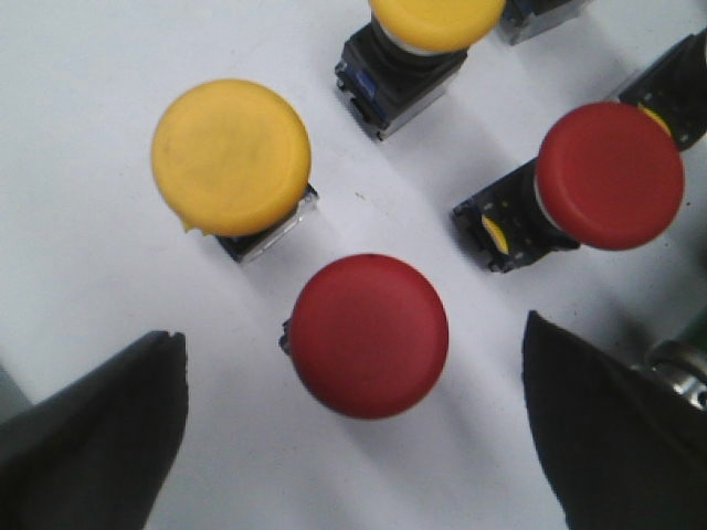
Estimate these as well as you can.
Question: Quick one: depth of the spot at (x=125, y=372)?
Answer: 8.2 centimeters

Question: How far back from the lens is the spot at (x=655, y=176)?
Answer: 14.0 centimeters

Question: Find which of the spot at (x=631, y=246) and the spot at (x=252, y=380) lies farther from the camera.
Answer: The spot at (x=252, y=380)

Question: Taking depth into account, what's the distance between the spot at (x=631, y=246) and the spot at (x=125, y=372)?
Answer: 12.1 centimeters

